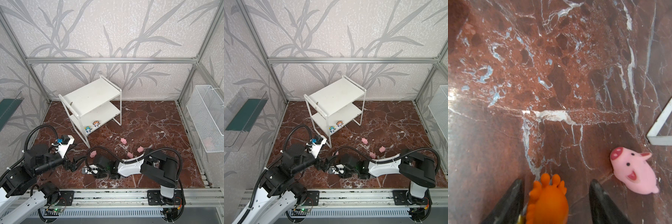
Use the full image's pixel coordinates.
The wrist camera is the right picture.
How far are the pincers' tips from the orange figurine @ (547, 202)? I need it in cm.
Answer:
1.2
